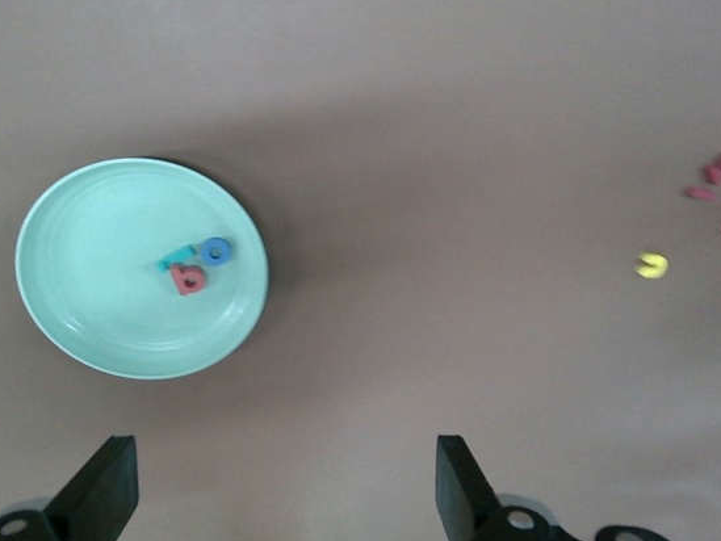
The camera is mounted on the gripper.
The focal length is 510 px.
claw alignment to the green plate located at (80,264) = left 0.19 m; up 0.03 m
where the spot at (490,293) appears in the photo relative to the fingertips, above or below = above
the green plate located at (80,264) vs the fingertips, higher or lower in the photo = higher
